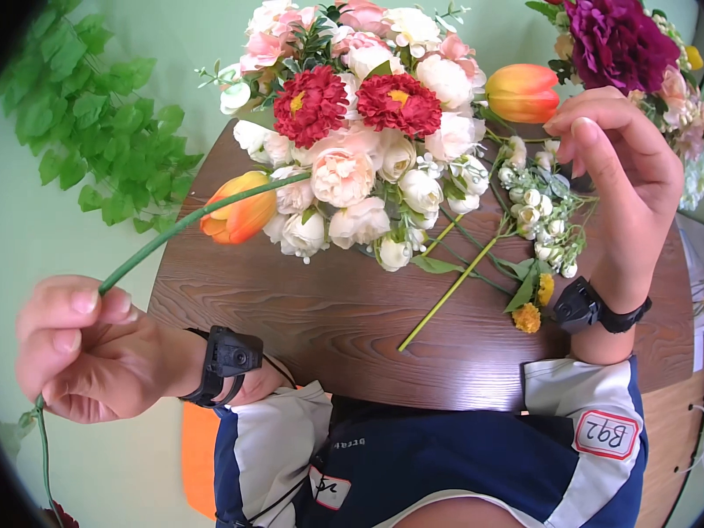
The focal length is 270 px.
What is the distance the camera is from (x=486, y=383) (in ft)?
0.969

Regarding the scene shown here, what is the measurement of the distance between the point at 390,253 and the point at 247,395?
203 mm

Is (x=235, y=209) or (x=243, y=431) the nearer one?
(x=235, y=209)

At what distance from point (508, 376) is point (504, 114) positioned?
317 mm

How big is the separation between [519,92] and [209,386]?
0.946 ft

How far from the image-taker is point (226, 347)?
167 millimetres

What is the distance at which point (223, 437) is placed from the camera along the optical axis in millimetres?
225

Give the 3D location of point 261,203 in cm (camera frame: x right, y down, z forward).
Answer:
(-5.0, -3.3, 14.0)

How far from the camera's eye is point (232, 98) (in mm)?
134

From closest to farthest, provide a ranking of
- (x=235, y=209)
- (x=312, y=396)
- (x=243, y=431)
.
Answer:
(x=235, y=209)
(x=243, y=431)
(x=312, y=396)

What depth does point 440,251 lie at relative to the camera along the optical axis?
36.6cm

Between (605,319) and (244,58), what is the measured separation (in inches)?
13.47

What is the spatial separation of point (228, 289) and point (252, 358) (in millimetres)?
296

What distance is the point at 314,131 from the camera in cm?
11.6

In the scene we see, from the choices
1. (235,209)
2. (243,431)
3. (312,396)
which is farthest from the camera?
(312,396)

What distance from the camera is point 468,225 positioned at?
0.376 metres

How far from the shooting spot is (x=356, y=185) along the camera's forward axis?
14.2cm

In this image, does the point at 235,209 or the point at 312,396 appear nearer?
the point at 235,209

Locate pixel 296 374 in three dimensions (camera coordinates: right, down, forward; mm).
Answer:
(-81, 158, 358)

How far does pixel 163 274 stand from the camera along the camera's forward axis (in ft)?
1.613

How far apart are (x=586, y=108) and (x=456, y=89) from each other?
0.071 meters

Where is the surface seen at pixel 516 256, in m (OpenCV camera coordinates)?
(0.238, -0.010, 0.341)

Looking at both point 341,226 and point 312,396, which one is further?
point 312,396
